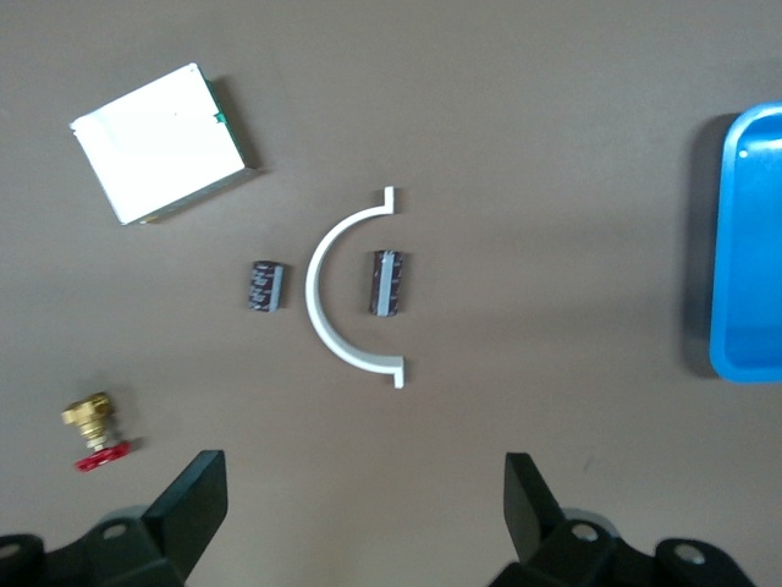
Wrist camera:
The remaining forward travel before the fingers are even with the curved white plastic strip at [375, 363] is 31.8 cm.
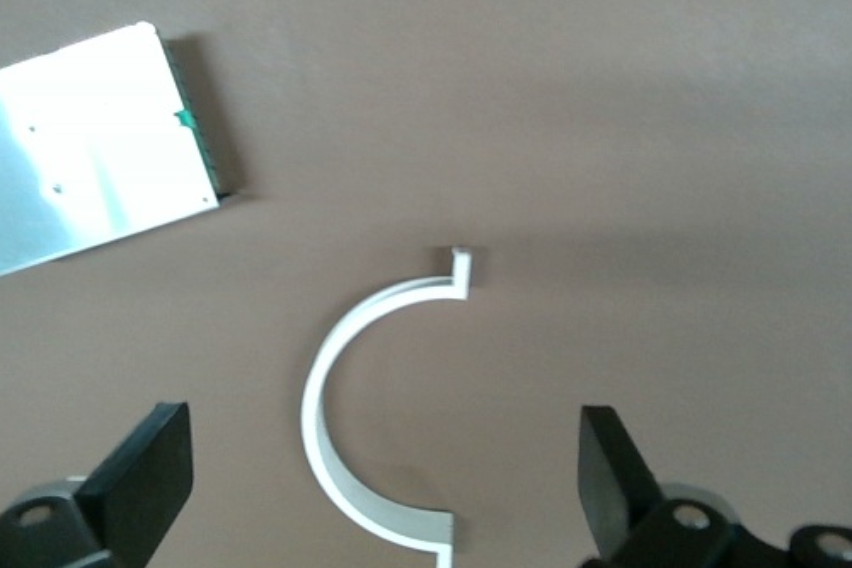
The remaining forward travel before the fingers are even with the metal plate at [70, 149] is 18.2 cm.
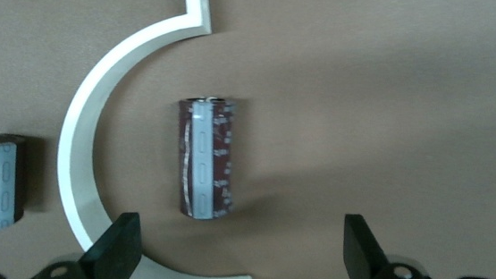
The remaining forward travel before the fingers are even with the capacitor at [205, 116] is 1.4 cm.
